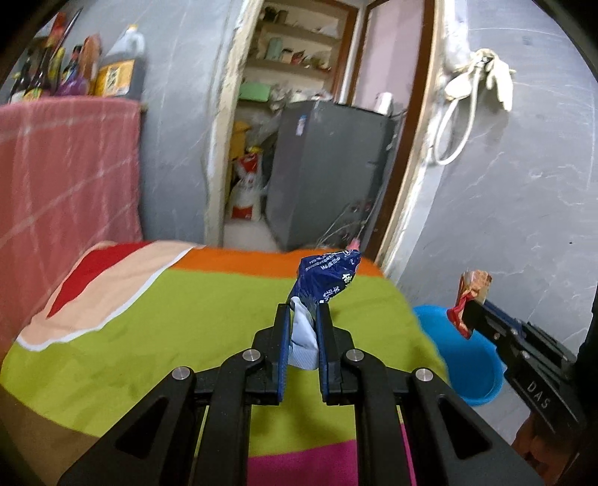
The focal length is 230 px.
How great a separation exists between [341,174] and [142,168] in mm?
898

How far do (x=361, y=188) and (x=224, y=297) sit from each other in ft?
3.578

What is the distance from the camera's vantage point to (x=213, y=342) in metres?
0.194

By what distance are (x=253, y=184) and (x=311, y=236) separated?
0.620 metres

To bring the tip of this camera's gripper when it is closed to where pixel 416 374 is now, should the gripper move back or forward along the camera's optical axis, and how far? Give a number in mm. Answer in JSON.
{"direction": "back", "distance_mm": 67}

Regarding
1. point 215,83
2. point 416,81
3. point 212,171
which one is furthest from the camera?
point 416,81

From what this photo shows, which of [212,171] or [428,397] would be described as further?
[212,171]

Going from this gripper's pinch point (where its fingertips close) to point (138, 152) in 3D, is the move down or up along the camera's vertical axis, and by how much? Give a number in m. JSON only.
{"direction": "up", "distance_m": 0.287}

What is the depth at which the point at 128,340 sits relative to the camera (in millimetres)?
162

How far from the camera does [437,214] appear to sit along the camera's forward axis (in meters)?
0.822

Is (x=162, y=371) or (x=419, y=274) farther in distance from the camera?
(x=419, y=274)

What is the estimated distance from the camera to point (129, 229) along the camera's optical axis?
0.443 meters

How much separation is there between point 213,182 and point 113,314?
1.700 ft

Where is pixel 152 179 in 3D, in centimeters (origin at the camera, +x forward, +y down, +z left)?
(54.1, -21.1, 43.0)

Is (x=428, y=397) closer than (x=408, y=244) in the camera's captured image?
Yes

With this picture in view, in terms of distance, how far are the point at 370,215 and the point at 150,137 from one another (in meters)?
1.014

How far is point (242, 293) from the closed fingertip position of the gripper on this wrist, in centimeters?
14.7

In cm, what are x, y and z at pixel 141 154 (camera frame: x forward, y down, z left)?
(49.1, -27.7, 44.9)

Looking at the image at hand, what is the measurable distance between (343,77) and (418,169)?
4.428 feet

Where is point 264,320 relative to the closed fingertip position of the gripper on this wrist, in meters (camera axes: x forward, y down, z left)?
(0.103, 0.038, 0.038)

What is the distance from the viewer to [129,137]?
368 millimetres

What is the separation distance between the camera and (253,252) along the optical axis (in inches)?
13.74

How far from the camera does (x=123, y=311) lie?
18.7cm

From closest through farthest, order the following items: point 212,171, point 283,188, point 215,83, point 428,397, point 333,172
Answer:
point 428,397 < point 215,83 < point 212,171 < point 333,172 < point 283,188

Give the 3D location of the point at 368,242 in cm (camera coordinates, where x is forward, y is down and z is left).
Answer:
(106.5, -4.6, -32.7)

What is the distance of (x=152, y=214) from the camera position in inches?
23.30

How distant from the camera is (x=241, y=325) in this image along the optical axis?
22.1 centimetres
